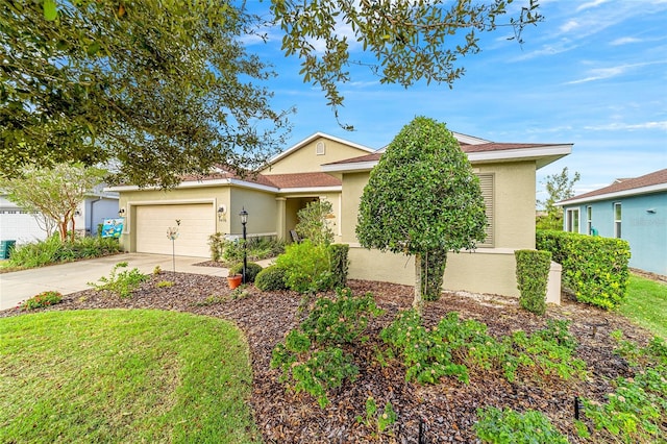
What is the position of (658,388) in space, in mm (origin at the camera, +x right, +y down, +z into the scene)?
(2627, 1345, 2127)

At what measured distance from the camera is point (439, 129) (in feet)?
13.0

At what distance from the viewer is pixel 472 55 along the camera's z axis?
2803 millimetres

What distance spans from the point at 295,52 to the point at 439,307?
4.49 meters

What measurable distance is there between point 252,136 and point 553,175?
24835 millimetres

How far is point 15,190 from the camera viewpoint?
9.98 meters

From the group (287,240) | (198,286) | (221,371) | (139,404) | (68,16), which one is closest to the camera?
(68,16)

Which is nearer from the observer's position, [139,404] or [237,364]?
[139,404]

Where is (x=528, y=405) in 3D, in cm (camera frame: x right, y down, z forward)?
(169, 160, 228)

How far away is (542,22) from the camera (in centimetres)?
232

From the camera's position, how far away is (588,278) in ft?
17.3

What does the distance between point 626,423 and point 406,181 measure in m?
2.91

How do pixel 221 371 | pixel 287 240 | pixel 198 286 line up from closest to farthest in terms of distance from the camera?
pixel 221 371 → pixel 198 286 → pixel 287 240

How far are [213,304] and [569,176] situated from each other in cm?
2595

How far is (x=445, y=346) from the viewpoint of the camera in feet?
8.59

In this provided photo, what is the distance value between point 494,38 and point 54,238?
15878mm

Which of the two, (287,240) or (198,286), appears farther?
(287,240)

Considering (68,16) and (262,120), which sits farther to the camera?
(262,120)

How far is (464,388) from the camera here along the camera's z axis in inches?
98.6

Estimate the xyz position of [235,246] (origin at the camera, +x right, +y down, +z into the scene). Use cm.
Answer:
(-383, 95, 1023)

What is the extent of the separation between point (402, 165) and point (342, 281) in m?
3.34

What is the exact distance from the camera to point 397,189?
3.80 meters

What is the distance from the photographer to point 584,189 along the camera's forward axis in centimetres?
2191
